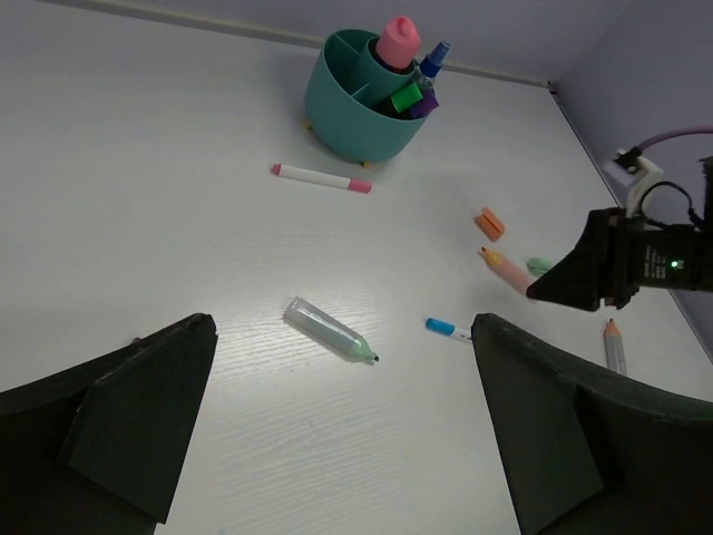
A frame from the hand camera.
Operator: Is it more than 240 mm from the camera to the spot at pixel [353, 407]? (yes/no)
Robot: Yes
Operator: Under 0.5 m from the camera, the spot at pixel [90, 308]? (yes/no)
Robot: Yes
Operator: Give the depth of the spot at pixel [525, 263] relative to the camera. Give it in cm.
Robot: 59.9 cm
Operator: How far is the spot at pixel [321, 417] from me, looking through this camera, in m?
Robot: 0.386 m
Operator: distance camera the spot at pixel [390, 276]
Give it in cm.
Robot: 49.0 cm
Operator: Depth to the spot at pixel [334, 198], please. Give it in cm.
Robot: 51.0 cm
